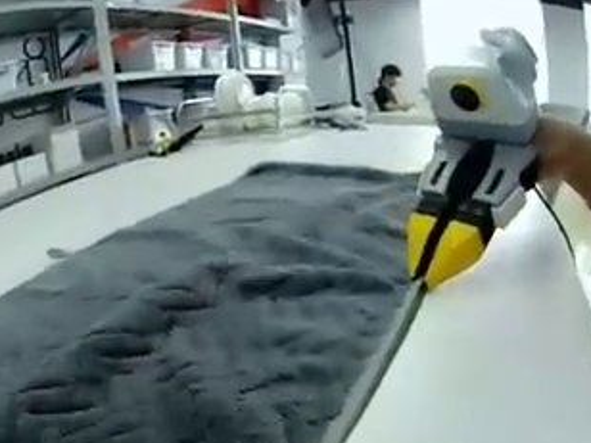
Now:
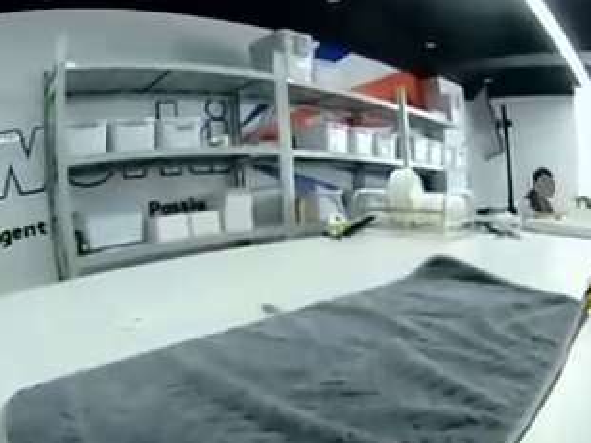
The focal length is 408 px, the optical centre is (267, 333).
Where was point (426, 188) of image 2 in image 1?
[259, 91]
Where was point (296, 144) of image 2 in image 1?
[120, 69]
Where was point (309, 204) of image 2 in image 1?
[140, 127]
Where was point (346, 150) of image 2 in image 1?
[174, 67]
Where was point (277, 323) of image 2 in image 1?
[60, 270]
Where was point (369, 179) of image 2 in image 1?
[200, 92]
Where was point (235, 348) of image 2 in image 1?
[4, 319]
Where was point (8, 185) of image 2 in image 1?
out of view
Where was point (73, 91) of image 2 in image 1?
out of view
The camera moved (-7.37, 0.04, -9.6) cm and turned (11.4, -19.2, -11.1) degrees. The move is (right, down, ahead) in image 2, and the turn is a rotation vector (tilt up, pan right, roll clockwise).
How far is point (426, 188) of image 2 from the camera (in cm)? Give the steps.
Match in image 1: (259, 91)
Lens distortion: too large to triangulate
Depth ~ 482.9 cm
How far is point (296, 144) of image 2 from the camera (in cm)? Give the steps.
Match in image 1: (120, 69)
Lens distortion: too large to triangulate
Depth ~ 318.2 cm
